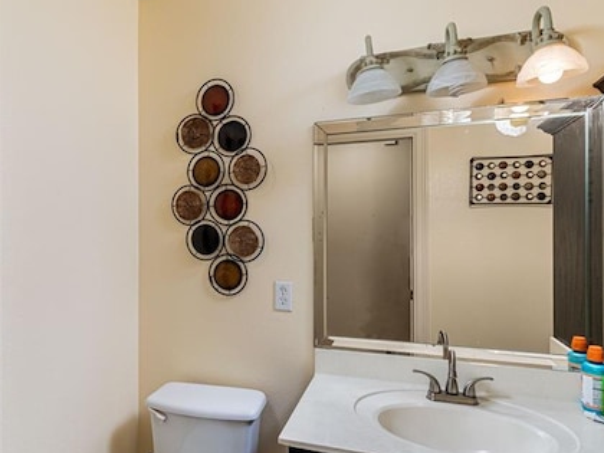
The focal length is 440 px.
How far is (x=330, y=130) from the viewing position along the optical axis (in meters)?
1.72

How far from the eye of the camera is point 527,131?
158cm

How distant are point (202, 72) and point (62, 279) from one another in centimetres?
102

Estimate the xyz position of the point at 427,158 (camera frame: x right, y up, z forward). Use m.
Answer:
(0.44, 0.24, 1.66)

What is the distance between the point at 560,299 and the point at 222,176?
127 centimetres

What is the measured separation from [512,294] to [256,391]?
3.24ft

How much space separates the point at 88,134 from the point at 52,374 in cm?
88

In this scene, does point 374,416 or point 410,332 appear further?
point 410,332

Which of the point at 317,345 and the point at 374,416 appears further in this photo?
the point at 317,345

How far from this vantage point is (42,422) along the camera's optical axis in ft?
4.55

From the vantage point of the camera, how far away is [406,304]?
1.69 m

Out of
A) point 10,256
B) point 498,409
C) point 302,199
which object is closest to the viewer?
point 10,256

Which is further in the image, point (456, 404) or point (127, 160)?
point (127, 160)

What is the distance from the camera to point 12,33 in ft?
4.08

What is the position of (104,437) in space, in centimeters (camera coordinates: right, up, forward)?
(-80, -85, 172)

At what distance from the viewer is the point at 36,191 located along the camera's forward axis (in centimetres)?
135

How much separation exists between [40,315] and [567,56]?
5.95ft

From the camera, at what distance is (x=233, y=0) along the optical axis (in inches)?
71.1

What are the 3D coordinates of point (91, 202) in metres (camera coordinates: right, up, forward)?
(-0.81, 0.09, 1.61)

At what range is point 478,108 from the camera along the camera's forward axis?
5.24ft

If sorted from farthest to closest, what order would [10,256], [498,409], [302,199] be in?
[302,199] → [498,409] → [10,256]

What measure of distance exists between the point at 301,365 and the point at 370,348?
0.28m

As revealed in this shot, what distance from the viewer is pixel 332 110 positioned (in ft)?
5.65
